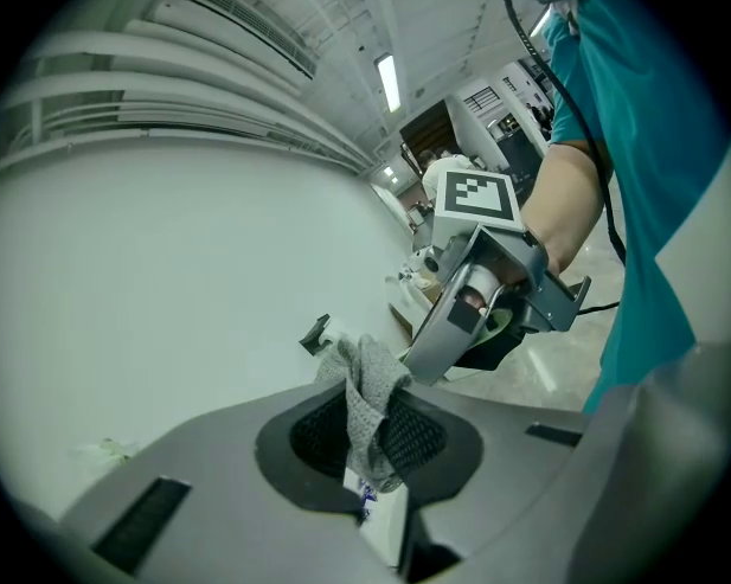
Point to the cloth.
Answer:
(369,385)

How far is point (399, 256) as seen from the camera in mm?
2697

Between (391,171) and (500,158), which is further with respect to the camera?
(391,171)

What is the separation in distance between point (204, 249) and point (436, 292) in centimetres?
151.8

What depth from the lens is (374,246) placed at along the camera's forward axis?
2.090 m

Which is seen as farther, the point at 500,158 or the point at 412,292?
the point at 500,158

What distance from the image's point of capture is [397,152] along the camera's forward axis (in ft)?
12.092

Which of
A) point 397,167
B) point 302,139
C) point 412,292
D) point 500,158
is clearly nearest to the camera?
point 412,292

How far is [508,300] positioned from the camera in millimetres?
121

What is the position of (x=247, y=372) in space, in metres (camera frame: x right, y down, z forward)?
(-0.398, 0.274, 0.505)

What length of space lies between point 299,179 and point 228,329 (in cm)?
155.5

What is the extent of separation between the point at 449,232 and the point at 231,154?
1585 millimetres

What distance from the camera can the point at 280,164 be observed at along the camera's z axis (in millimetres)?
1365

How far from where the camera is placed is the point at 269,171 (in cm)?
117.9

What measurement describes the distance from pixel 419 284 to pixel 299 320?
1.041 meters

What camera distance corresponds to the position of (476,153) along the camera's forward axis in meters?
2.782

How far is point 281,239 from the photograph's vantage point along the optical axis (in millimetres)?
956

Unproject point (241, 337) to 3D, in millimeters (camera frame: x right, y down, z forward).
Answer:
(-444, 162, 550)
